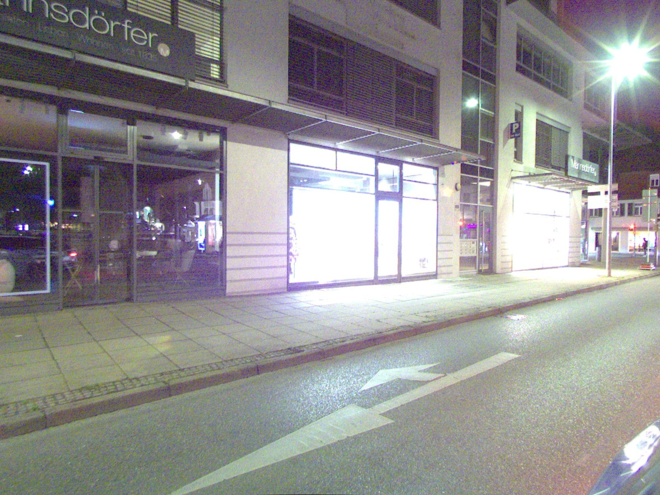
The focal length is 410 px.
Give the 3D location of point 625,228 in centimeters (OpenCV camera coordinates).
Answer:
(3198, -203, 4609)

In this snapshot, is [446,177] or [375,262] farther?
[446,177]

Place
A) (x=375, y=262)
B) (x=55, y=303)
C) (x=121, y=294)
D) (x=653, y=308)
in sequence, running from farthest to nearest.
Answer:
1. (x=375, y=262)
2. (x=653, y=308)
3. (x=121, y=294)
4. (x=55, y=303)

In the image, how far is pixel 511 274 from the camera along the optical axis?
15161mm

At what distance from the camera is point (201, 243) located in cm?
1098

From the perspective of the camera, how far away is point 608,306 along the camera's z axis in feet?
31.2

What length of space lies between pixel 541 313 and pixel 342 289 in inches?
167

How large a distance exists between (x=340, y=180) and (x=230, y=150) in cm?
570

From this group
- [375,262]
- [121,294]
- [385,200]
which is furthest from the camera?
[385,200]

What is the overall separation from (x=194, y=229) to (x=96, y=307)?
5.13 m

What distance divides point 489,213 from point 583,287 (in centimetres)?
501

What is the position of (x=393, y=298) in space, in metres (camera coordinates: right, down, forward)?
(1.41, 1.09, 9.21)

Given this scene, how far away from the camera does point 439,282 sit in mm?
12165

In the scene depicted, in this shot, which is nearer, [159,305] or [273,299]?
[159,305]

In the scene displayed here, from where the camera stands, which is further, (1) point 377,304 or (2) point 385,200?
(2) point 385,200

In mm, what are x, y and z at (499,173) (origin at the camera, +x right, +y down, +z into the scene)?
(6538, -2752, 16164)

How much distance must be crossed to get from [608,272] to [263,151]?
606 inches

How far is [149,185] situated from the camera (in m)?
14.2

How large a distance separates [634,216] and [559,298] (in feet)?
145

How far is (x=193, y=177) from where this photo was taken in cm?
1212

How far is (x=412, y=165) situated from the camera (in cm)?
1369

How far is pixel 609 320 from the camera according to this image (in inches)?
310

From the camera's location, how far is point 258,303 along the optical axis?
7967mm
